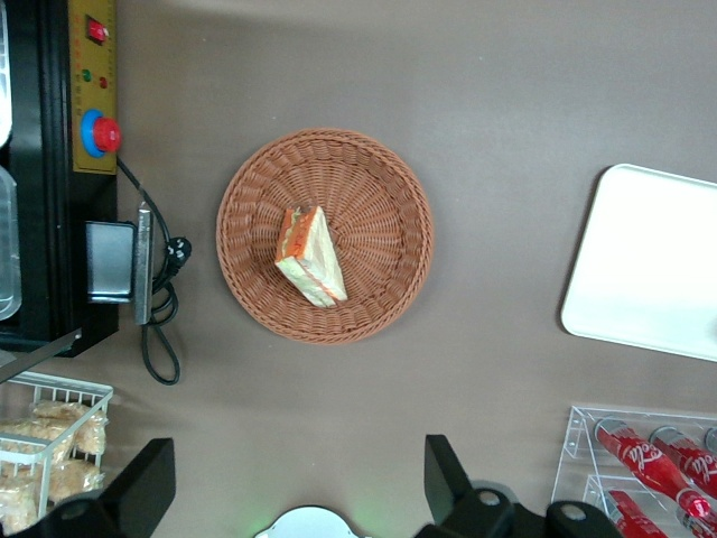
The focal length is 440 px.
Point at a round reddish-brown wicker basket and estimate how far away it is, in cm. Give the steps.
Location: (340, 170)
Endpoints: (216, 236), (433, 236)
Size in the image = 433 - 216 = 217 px
Real size ≈ 29.1 cm
Depth = focal length · real size / size in the image = 440 · 29.1 / 217 = 59.0 cm
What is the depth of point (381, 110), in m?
0.61
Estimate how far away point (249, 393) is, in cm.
67.9
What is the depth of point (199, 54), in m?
0.59
